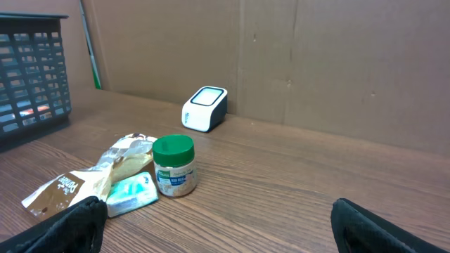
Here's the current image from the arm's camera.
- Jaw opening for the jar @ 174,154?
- 6.3 cm
